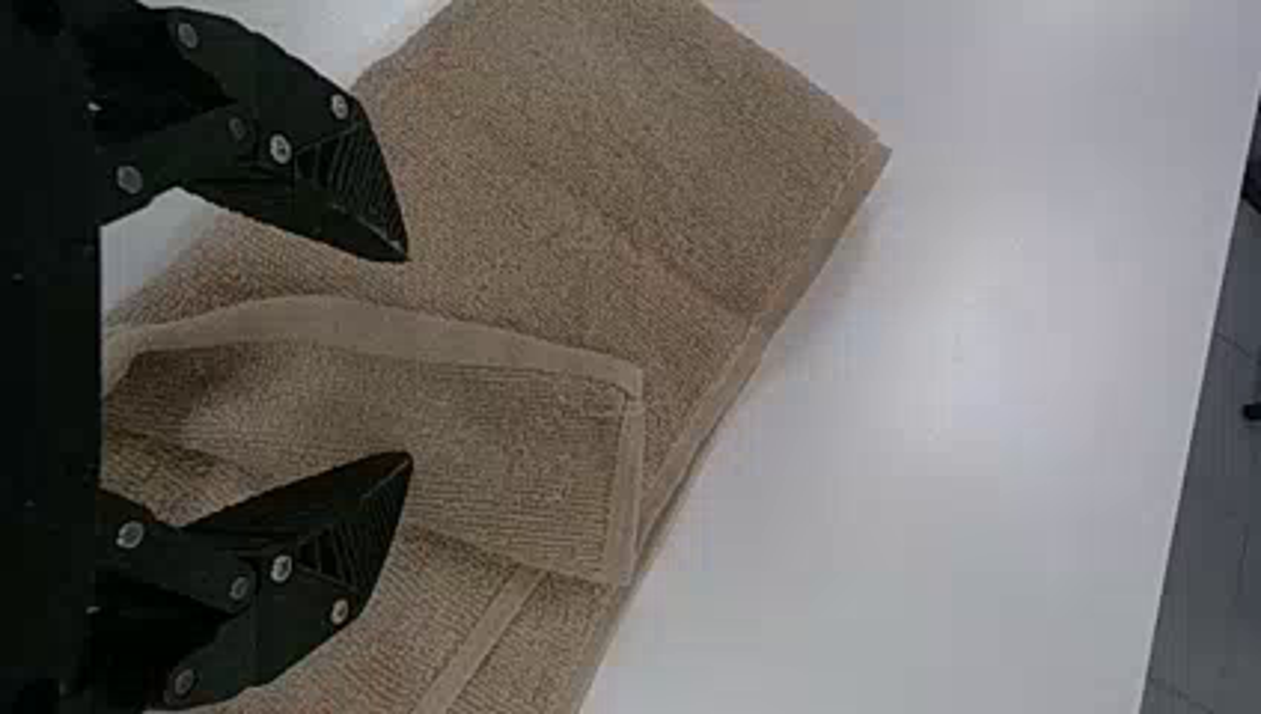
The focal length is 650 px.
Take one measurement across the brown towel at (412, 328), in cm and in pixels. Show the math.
Physical span ~ 18.2 cm
Edge pixels: (224, 222), (682, 481)
Apparent span = sqrt((682 - 224)**2 + (481 - 222)**2) = 526 px
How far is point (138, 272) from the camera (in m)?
0.211
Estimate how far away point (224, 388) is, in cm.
20.5
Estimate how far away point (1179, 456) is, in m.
0.311
